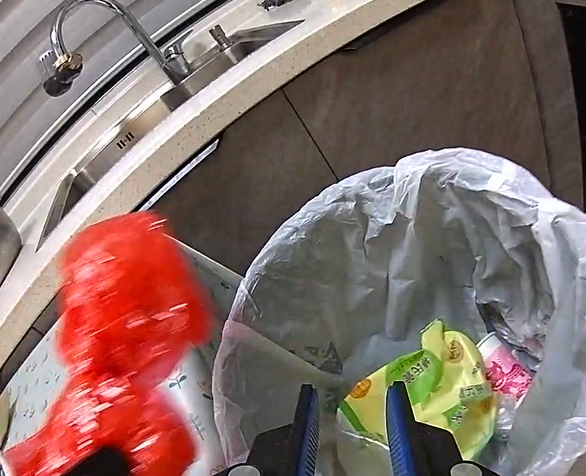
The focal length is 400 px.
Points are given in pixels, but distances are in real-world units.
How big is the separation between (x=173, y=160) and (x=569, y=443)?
0.510 m

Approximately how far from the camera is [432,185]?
0.887ft

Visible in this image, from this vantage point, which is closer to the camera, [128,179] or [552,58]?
[128,179]

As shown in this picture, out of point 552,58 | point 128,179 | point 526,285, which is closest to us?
point 526,285

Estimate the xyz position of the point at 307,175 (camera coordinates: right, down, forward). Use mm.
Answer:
(21, -96, 620)

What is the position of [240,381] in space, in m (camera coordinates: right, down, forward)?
(-0.037, 0.096, 0.263)

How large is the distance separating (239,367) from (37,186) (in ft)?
3.144

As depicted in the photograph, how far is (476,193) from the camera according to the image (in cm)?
24.8

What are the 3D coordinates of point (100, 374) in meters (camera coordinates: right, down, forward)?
(-0.077, 0.050, 0.141)

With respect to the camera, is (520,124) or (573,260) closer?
(573,260)

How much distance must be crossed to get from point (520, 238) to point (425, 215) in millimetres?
74

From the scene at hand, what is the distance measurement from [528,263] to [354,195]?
0.445 feet

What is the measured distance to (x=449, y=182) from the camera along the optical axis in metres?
0.263

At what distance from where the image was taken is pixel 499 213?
0.786 ft

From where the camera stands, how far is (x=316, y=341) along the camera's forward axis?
1.164 feet

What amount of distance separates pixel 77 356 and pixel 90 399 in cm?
2.0

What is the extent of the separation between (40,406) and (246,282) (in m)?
0.335

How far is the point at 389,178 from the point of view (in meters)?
0.284

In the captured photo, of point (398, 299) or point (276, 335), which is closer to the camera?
point (276, 335)

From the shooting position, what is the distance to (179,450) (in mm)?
132

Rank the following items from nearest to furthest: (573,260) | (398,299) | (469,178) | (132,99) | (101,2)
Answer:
(573,260) → (469,178) → (398,299) → (101,2) → (132,99)

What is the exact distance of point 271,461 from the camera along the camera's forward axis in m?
0.084

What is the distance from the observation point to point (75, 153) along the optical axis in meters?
0.942
